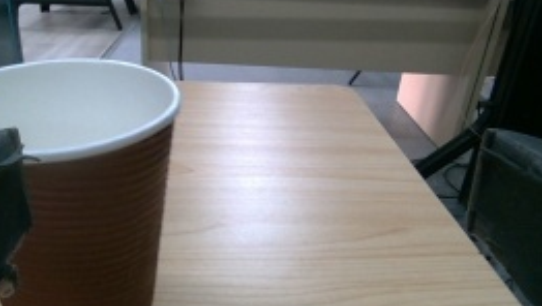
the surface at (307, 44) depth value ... 1.56 meters.
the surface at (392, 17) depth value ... 1.55 meters.
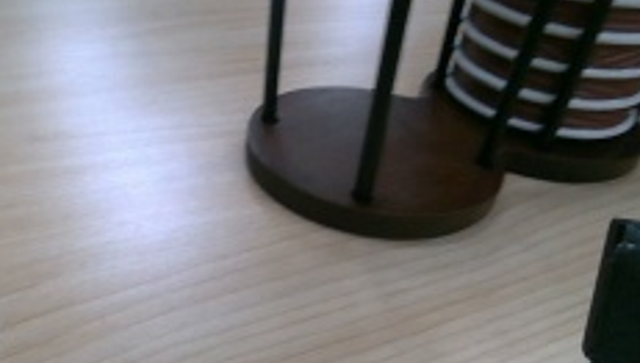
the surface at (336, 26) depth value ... 0.43 meters.
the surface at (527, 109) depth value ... 0.28 meters.
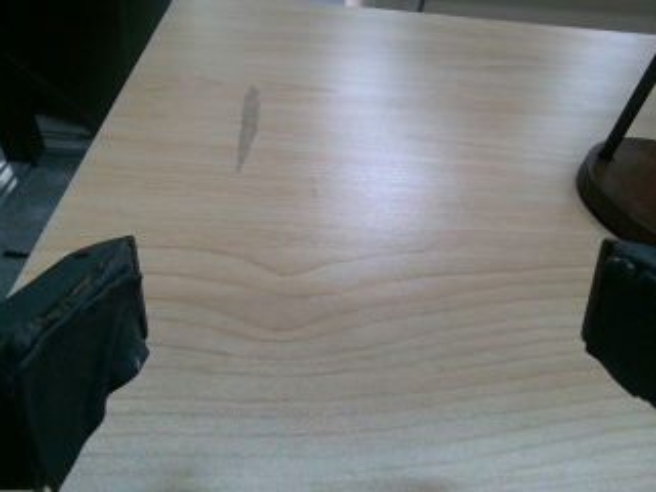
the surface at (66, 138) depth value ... 1.30 meters.
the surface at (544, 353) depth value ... 0.15 meters.
